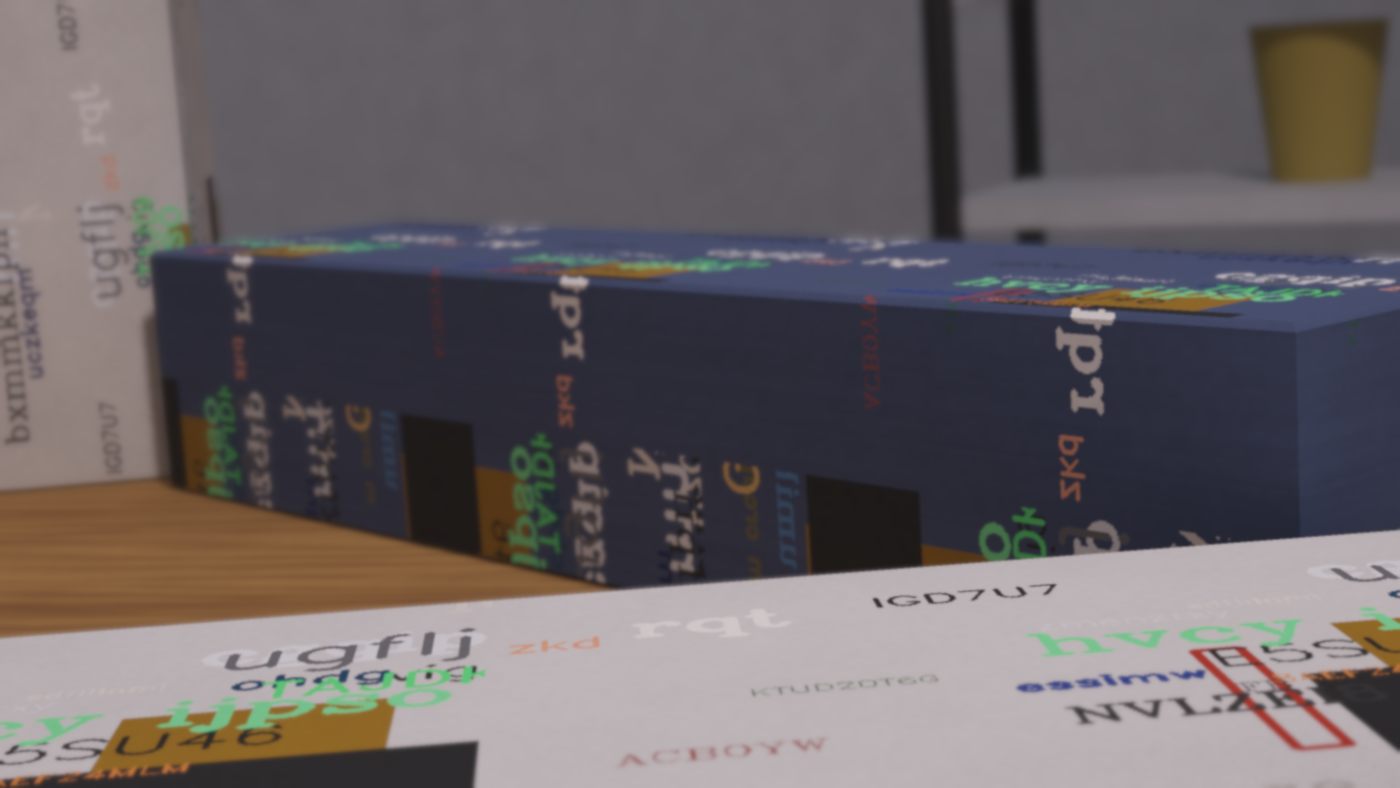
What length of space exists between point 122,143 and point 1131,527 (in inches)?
8.04

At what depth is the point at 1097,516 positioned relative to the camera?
0.701 ft

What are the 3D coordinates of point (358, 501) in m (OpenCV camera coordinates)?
(-0.048, 0.015, 0.315)

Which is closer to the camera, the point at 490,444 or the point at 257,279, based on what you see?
the point at 490,444

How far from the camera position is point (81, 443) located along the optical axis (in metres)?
0.36

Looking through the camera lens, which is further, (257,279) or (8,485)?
(8,485)

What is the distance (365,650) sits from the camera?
173 millimetres

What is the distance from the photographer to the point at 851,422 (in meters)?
0.24

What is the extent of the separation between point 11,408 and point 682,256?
0.13m

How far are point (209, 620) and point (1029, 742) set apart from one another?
15.3 cm

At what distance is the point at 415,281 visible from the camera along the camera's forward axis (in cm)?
29.6

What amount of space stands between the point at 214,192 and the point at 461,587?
165mm

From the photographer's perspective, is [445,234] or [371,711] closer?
[371,711]

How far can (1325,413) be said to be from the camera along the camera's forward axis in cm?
19.8

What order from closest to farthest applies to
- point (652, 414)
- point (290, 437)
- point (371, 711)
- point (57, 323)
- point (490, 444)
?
point (371, 711) < point (652, 414) < point (490, 444) < point (290, 437) < point (57, 323)

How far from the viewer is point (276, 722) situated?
156mm

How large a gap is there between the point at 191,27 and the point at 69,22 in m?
0.05

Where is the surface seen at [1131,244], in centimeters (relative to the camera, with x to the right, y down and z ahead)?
(76.3, -26.4, 395.6)

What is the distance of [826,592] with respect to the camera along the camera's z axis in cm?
18.2

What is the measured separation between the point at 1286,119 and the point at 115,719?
1.29 m

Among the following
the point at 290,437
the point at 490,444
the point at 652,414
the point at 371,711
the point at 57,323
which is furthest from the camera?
the point at 57,323

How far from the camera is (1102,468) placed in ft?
0.70

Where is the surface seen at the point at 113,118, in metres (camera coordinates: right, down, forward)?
(-0.093, -0.044, 0.356)
